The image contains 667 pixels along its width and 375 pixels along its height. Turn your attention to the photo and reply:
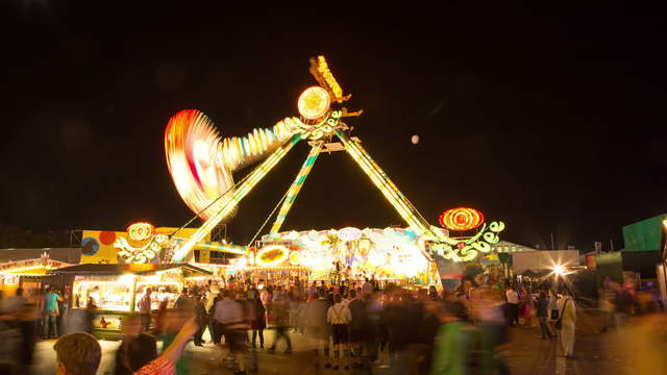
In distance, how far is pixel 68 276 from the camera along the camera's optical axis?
14922 millimetres

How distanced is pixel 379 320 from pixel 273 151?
2515 centimetres

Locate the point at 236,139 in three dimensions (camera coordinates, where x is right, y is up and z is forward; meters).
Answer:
(-6.19, 3.08, 32.28)

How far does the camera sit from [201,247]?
3180 cm

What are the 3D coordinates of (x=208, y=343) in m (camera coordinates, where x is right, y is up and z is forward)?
(-3.25, -4.07, 13.27)

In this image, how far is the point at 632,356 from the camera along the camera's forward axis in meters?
5.11

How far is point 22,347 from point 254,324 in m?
6.06

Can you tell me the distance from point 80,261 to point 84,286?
34.0 m

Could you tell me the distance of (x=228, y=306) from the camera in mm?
9133

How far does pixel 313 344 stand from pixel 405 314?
6833 mm

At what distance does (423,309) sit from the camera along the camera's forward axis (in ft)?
21.6

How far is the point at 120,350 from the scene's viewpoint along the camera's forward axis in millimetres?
3895

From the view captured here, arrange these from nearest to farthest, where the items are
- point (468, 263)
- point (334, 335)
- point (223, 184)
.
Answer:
point (334, 335) → point (468, 263) → point (223, 184)

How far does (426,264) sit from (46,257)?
21.1 m

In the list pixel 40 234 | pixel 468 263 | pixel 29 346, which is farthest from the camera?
pixel 40 234

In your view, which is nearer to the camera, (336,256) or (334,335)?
(334,335)

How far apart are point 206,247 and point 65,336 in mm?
30648

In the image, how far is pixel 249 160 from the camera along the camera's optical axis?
1326 inches

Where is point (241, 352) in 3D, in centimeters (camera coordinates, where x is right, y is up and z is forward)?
(-163, -292, 898)

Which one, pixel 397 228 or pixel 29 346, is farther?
pixel 397 228

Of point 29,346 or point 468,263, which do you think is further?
point 468,263

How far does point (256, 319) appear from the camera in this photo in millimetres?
12000

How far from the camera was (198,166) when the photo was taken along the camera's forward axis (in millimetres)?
30719
